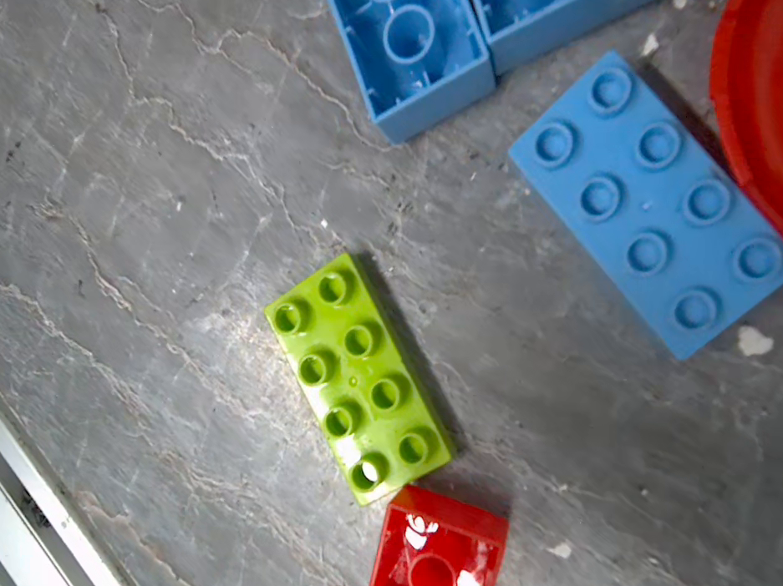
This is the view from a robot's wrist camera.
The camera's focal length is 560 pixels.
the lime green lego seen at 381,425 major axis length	0.062 m
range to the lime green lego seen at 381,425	0.160 m
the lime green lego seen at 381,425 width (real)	0.030 m
